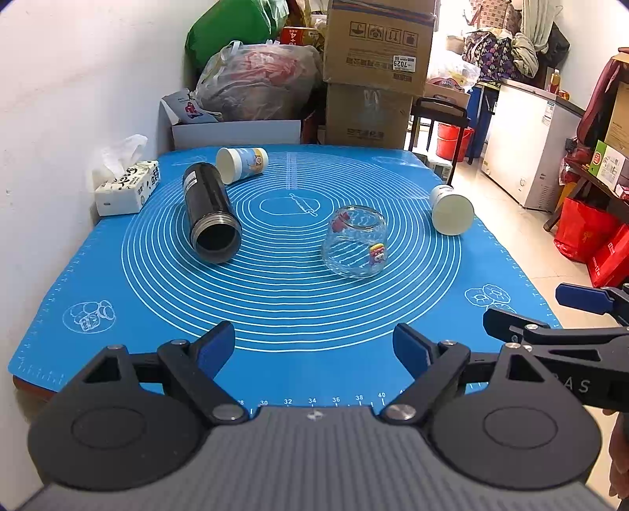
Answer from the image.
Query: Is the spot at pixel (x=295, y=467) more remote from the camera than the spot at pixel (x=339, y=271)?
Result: no
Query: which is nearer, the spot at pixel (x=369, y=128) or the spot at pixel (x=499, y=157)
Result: Between the spot at pixel (x=369, y=128) and the spot at pixel (x=499, y=157), the one closer to the camera is the spot at pixel (x=369, y=128).
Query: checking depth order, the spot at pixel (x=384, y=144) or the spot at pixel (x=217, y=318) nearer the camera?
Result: The spot at pixel (x=384, y=144) and the spot at pixel (x=217, y=318) differ in depth, and the closer of them is the spot at pixel (x=217, y=318).
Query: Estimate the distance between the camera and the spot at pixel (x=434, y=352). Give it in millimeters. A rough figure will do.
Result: In this image, the depth of the spot at pixel (x=434, y=352) is roughly 100 mm.
